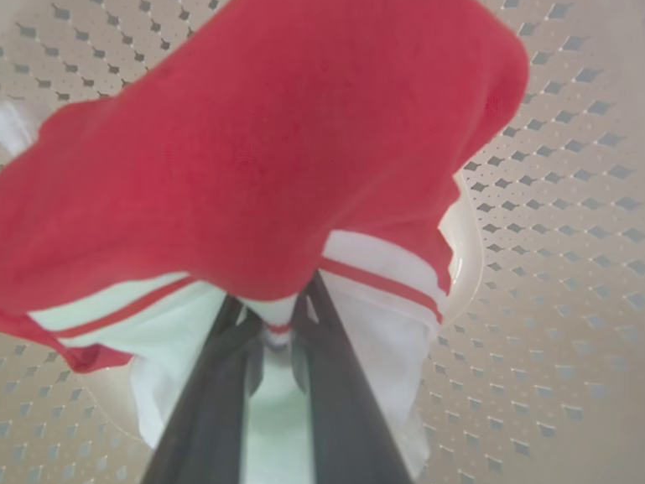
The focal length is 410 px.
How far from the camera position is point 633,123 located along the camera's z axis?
16.6 cm

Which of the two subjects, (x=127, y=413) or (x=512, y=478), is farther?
(x=127, y=413)

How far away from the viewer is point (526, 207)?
9.30 inches

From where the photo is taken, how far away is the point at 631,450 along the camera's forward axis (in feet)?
0.52

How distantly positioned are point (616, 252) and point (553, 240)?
0.116ft

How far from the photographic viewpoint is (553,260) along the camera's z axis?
0.23m

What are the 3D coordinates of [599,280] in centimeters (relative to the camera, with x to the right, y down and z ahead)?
(12.9, 1.8, 20.4)

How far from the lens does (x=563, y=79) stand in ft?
0.60

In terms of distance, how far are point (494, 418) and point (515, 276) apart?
0.09 m

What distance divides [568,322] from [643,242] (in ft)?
0.18

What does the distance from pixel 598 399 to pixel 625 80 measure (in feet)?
0.42

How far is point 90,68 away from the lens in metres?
0.16

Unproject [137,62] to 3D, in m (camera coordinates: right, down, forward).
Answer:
(-0.080, -0.078, 0.174)

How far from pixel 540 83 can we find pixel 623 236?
0.249 ft

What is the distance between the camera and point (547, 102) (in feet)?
0.65

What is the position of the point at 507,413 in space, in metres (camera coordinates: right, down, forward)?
(0.085, 0.080, 0.200)

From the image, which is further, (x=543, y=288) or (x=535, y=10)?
(x=543, y=288)

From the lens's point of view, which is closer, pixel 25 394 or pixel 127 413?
pixel 25 394

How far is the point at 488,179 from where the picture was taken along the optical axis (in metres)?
0.25

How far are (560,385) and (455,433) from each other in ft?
0.17

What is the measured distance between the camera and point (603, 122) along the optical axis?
0.18 meters
